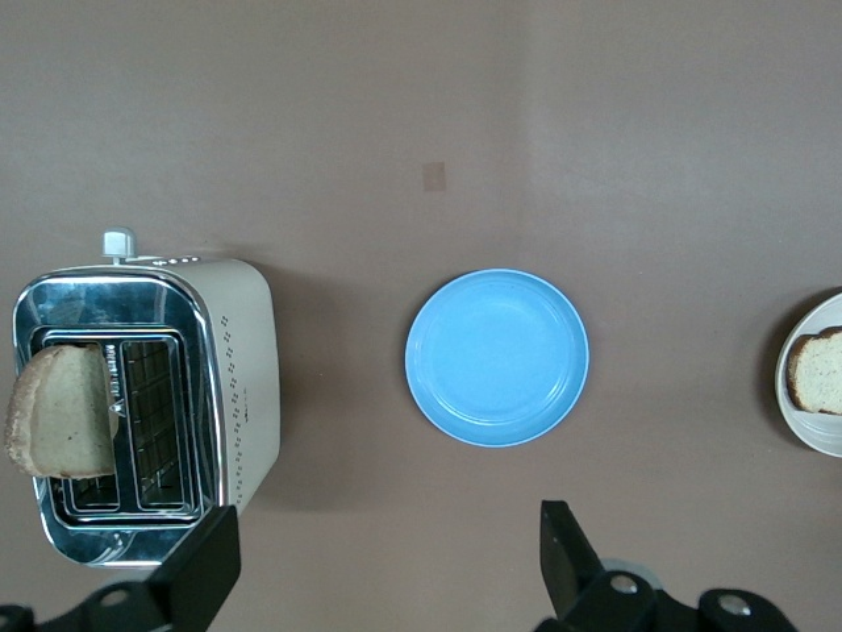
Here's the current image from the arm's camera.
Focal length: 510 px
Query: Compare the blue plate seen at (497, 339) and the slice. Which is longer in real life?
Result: the blue plate
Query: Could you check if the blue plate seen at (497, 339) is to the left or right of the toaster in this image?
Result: right
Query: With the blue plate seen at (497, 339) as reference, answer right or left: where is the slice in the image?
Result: left
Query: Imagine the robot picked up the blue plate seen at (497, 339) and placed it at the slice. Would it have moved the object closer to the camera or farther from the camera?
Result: closer
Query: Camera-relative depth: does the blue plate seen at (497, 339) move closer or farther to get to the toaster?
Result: closer
